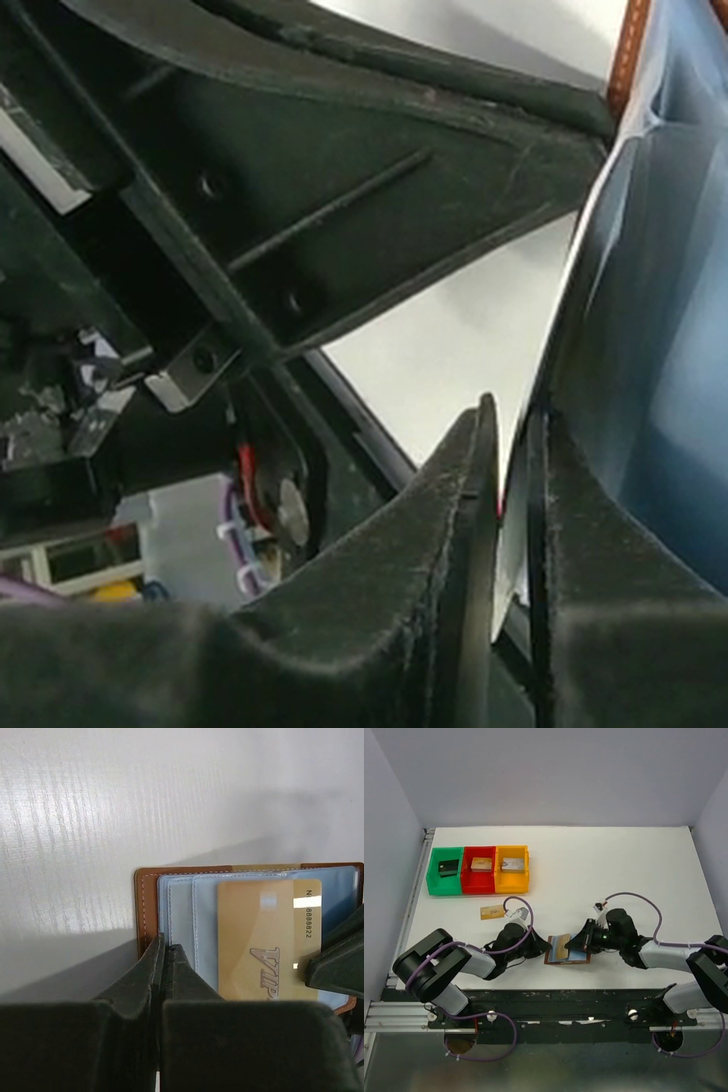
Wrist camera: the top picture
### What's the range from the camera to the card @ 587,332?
Close to 14.8 cm.

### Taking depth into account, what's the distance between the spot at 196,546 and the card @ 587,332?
Straight line: 58.9 cm.

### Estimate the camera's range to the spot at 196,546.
Depth: 70.6 cm.

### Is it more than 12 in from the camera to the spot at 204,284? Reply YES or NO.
NO

